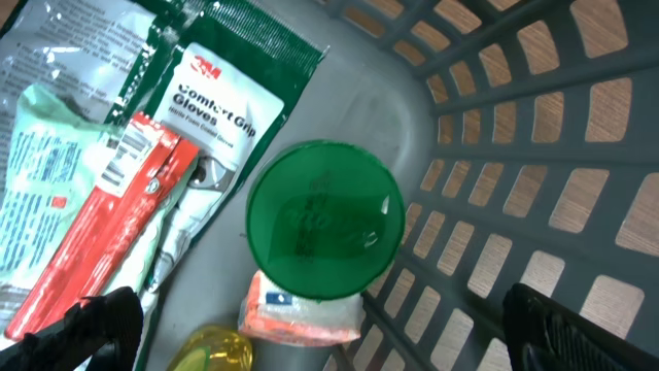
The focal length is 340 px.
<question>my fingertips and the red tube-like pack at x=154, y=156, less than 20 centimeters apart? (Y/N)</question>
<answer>Y</answer>
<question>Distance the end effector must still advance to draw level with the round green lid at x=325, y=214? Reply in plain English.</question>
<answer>The along-axis distance from the fingertips to the round green lid at x=325, y=214 works out to 4.1 centimeters.</answer>
